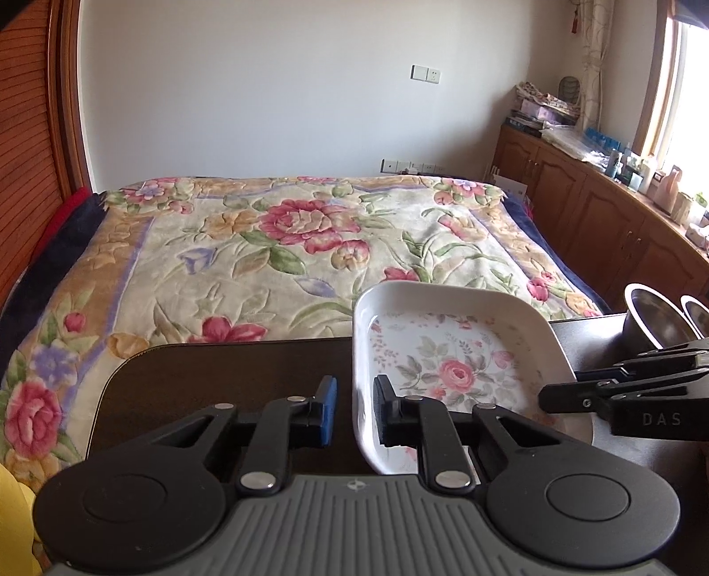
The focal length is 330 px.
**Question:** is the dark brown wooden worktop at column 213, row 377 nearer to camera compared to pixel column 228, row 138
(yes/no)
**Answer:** yes

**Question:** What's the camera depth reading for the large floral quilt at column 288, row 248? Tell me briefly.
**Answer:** Estimated at 745mm.

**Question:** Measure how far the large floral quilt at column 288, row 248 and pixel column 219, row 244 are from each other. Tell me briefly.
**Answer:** Looks like 169mm.

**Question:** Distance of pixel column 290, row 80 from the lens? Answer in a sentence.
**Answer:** I'd say 1356mm.

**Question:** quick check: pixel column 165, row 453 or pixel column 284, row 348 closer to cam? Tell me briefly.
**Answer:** Pixel column 165, row 453.

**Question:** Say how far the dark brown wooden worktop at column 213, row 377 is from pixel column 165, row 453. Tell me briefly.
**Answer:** Close to 124mm.

